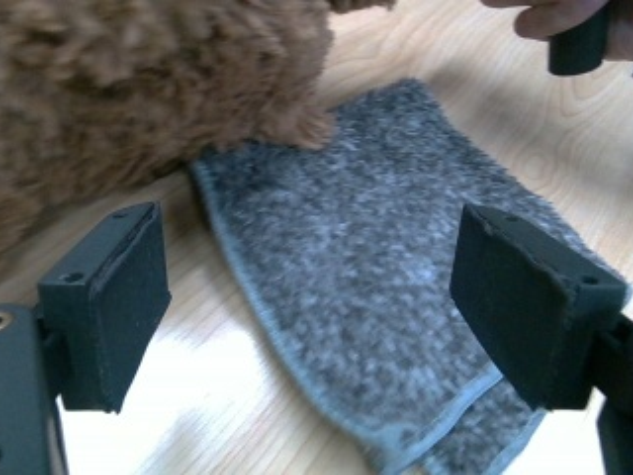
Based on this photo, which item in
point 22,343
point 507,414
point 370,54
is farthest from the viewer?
point 370,54

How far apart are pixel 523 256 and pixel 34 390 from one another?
8.5cm

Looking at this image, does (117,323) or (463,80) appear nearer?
(117,323)

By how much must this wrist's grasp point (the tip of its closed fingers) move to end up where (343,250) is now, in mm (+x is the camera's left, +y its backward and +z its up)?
(-14, -62, -10)

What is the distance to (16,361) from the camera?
0.189 ft

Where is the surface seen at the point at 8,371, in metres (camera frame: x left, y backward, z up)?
(0.042, -0.056, -0.018)

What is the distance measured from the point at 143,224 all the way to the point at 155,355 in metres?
0.070

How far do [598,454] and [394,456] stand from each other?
0.263ft

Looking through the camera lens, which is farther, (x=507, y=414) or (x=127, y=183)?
(x=127, y=183)

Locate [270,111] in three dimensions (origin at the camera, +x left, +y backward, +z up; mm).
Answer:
(21, -188, 55)

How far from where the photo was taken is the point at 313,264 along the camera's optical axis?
0.539ft

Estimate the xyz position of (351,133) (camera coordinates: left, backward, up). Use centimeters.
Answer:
(-1.6, -21.3, 5.1)

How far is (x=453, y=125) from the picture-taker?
238 millimetres

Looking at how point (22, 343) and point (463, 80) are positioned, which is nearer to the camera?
point (22, 343)

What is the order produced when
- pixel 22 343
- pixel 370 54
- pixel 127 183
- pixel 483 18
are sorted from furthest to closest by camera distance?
pixel 483 18 → pixel 370 54 → pixel 127 183 → pixel 22 343

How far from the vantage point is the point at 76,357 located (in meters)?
0.071

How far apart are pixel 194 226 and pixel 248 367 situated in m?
0.064

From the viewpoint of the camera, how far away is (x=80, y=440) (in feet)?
0.411

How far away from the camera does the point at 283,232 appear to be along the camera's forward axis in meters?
0.169

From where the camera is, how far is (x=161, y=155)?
0.168 meters

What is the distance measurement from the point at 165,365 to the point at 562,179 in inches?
8.96

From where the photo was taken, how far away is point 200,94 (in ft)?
0.503

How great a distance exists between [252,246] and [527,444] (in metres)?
0.115

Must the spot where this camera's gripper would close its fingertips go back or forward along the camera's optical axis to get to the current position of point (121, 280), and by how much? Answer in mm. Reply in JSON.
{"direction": "back", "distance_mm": 28}

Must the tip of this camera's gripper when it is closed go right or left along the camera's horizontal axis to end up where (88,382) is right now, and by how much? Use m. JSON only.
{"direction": "left", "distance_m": 0.037}

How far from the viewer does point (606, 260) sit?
8.55 inches

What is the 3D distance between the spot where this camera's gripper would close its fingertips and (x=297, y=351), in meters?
0.059
